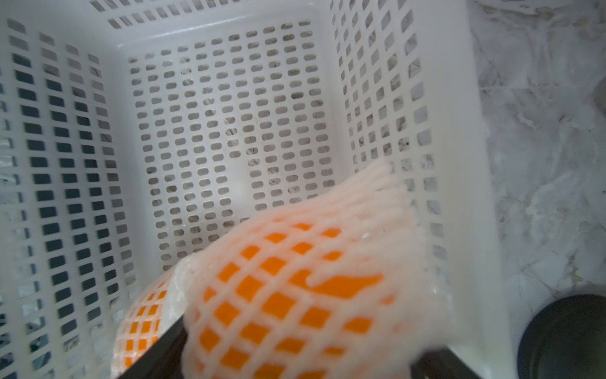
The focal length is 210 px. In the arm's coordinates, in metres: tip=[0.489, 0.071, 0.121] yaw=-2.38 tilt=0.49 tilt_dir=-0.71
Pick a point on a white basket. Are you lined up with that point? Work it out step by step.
White basket: at (186, 115)
Spot straight below the gripper: (304, 250)
Error right in the image ≈ -0.109 m
Error up in the image ≈ 0.113 m
Image right, in the arm's axes = (cos(yaw), sin(yaw)) = (cos(-2.38), sin(-2.38)) = (-0.724, -0.690)
Image up, in the arm's axes = (-sin(yaw), cos(yaw)) = (0.690, -0.724)
Move = error right × image right + error up × image up = -0.109 × (-0.724, -0.690) + 0.113 × (0.690, -0.724) = (0.157, -0.007) m
Target = tip + move = (0.489, 0.071) + (0.157, -0.007) = (0.646, 0.064) m
Distance to move = √(0.157² + (-0.007)²) = 0.157 m
Lined up (within 0.02 m)? 0.157 ≥ 0.02, so no
